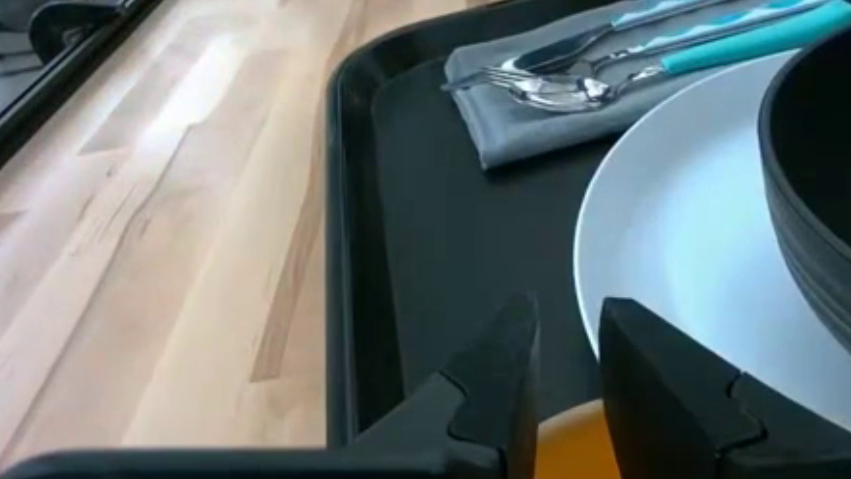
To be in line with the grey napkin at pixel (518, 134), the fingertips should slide 0.3 inches to the left.
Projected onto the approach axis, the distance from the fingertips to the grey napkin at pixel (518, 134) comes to 6.5 inches.
